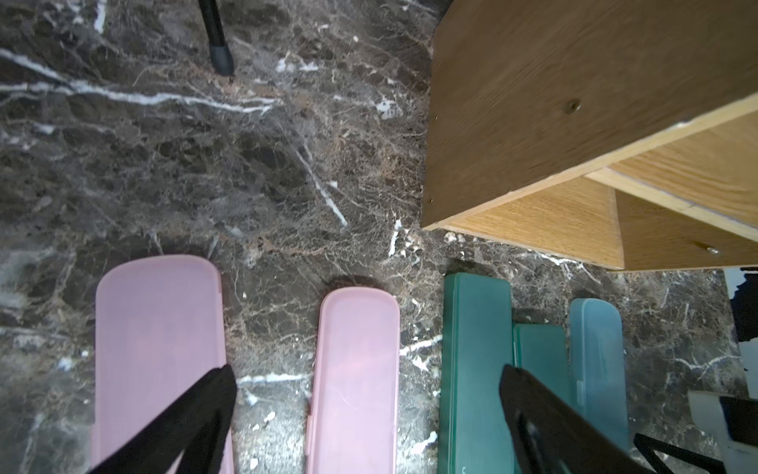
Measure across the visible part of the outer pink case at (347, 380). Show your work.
Real size ≈ 7.3 cm
Opposite edges: (314, 379), (398, 382)
Apparent size = √((398 - 314)² + (382 - 379)²) = 84 px
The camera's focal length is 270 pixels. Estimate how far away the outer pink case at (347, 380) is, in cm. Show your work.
Depth = focal length · real size / apparent size = 270 · 7.3 / 84 = 23.5 cm
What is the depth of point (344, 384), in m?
0.221
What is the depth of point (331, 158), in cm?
27.6
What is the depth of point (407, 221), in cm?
29.2
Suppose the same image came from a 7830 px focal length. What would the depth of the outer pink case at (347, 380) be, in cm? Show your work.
Depth = focal length · real size / apparent size = 7830 · 7.3 / 84 = 680.5 cm
